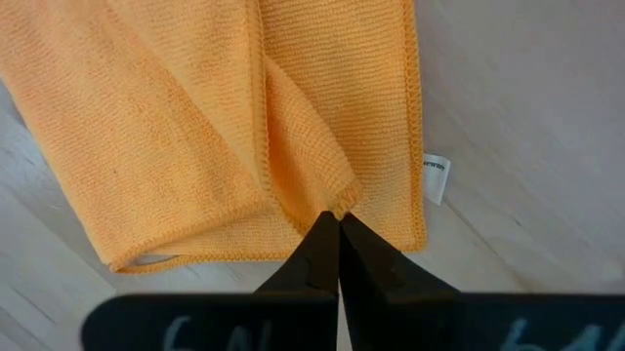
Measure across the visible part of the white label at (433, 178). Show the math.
Physical span ≈ 2.1 cm
Edges: (430, 200), (438, 155)
Span in the image = √((438 − 430)² + (200 − 155)²) = 46 px
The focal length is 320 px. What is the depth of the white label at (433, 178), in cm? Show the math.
Depth = focal length × physical span / span in the image = 320 × 2.1 / 46 = 14.6 cm
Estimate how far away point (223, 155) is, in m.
0.153
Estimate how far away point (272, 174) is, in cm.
13.7
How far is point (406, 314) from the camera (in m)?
0.055
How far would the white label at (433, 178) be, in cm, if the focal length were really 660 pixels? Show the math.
Depth = focal length × physical span / span in the image = 660 × 2.1 / 46 = 30.1 cm
